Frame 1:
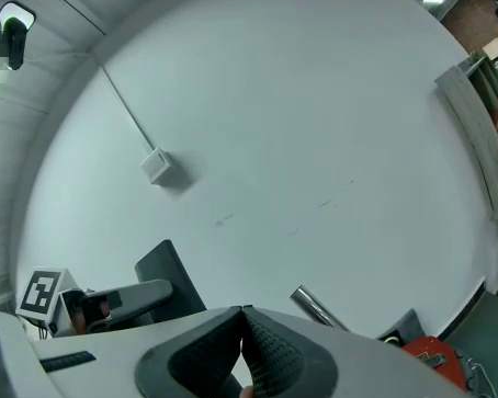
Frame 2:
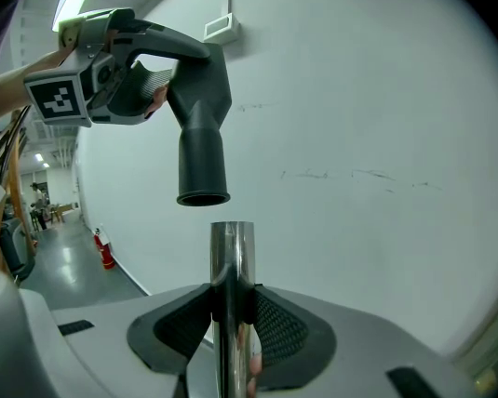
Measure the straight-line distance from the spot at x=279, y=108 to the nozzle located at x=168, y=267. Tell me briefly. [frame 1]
Best guess: 52.3 cm.
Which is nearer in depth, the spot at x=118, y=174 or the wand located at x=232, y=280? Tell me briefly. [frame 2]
That's the wand located at x=232, y=280.
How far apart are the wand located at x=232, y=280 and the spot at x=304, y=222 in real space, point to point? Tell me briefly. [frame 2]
It's about 24.2 cm.
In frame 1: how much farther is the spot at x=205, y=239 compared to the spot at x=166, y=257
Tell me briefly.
By about 27.9 cm.
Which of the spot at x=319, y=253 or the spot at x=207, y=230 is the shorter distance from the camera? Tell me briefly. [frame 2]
Closer: the spot at x=319, y=253
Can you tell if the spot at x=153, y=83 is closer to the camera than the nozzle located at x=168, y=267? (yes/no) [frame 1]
No.
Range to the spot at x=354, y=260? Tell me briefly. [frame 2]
It's roughly 25.6 cm from the lens.
